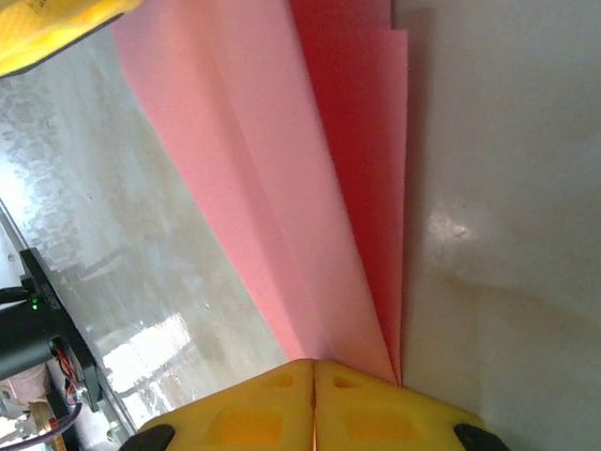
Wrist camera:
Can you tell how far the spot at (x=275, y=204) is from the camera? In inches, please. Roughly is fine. about 3 in
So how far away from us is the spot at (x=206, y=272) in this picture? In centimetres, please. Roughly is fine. about 13 cm
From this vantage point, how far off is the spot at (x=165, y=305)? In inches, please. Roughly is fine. about 7 in
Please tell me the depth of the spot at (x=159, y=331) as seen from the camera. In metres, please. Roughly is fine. about 0.18 m
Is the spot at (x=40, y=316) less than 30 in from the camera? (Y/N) Y
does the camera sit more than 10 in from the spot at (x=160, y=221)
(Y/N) N
